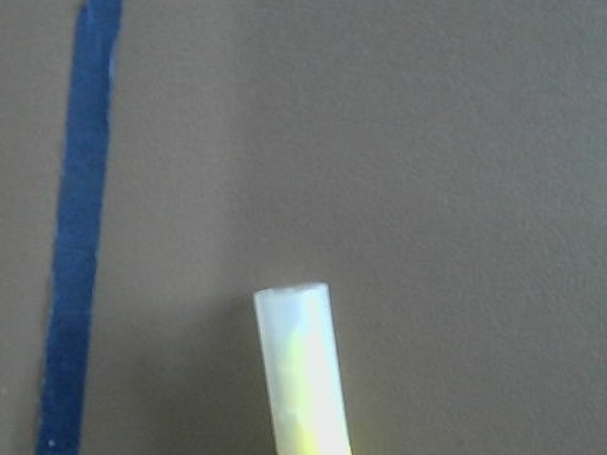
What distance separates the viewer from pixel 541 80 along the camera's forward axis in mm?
145

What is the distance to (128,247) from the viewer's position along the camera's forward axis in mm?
144

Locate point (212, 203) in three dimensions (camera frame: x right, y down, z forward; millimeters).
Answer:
(-20, -5, 144)

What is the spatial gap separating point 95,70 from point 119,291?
0.161 ft

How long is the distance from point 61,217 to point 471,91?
0.09m

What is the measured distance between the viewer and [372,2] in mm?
145

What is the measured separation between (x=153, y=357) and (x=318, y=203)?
51 mm

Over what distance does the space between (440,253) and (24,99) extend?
98mm

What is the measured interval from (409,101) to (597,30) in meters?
0.04

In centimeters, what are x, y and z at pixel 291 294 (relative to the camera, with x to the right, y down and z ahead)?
(-0.3, 1.4, 13.7)

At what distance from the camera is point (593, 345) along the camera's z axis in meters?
0.15

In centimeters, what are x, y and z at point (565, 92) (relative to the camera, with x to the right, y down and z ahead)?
(5.6, -2.9, 14.5)

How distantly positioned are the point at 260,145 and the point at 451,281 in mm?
52

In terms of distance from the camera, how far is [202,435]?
145 millimetres

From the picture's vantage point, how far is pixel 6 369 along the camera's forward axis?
0.473 feet

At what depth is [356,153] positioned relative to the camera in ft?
0.47

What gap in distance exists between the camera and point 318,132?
0.474 feet

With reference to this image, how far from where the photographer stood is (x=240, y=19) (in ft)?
0.47
